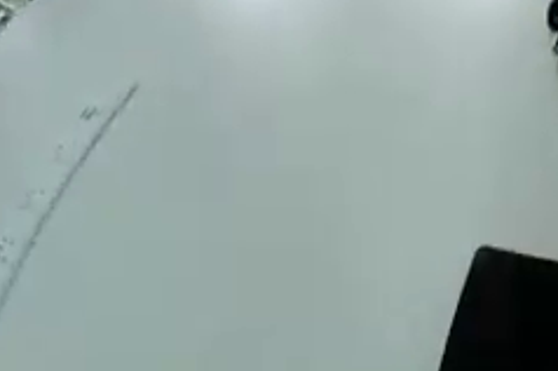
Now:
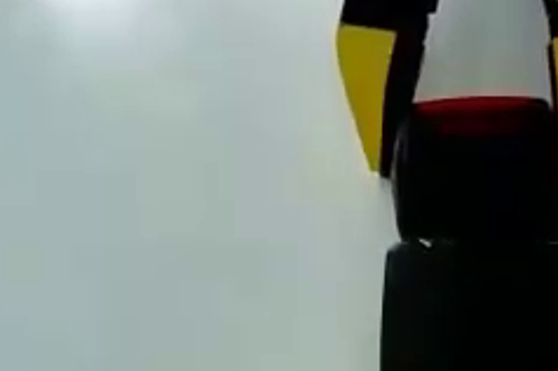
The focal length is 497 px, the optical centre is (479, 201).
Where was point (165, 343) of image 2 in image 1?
[285, 269]
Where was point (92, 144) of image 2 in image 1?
[257, 110]
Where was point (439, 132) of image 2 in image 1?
moved
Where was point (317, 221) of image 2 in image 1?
[428, 214]
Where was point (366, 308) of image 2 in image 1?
[447, 282]
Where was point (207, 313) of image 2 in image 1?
[326, 256]
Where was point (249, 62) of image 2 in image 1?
[401, 83]
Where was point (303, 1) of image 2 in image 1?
[453, 45]
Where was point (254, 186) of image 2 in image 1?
[386, 177]
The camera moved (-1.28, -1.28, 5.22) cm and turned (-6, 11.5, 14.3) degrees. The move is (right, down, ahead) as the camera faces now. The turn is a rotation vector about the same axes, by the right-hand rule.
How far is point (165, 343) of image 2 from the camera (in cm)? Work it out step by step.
Match in image 1: (285, 269)
Lens distortion: too large to triangulate
Depth by eye: about 13.5 cm
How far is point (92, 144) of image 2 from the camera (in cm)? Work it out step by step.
Match in image 1: (257, 110)
Lens distortion: too large to triangulate
Depth by eye: about 18.0 cm
